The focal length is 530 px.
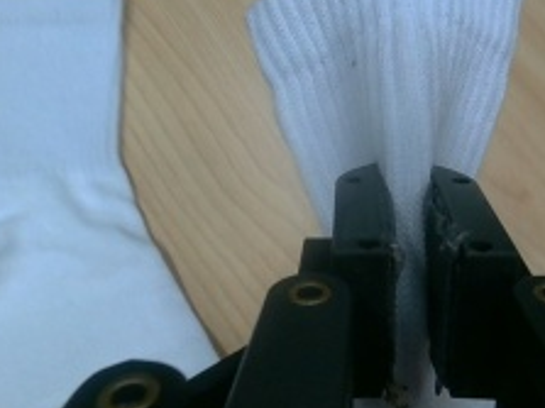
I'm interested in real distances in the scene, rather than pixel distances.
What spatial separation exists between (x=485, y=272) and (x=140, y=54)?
8.85 inches

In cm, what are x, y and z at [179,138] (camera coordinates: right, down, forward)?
(-4.0, -3.0, 24.5)

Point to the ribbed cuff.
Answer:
(394, 42)

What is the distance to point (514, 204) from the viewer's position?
0.774ft

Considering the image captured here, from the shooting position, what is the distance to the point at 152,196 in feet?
0.770

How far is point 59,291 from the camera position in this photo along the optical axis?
0.215m

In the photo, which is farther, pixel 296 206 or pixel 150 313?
pixel 296 206

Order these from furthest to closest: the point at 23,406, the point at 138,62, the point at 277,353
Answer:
the point at 138,62, the point at 23,406, the point at 277,353

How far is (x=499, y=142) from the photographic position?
0.248 m

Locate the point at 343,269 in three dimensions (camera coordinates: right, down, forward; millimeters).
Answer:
(11, 10, 77)

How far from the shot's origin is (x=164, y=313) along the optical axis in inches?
8.33

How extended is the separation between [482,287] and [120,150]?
0.647 ft

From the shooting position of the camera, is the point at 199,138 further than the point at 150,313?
Yes

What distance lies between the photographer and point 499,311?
7.4cm

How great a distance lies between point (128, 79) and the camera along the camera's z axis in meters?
0.257

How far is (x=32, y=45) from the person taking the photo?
258mm

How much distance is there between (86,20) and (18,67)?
0.037m

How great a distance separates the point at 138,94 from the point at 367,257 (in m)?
0.201
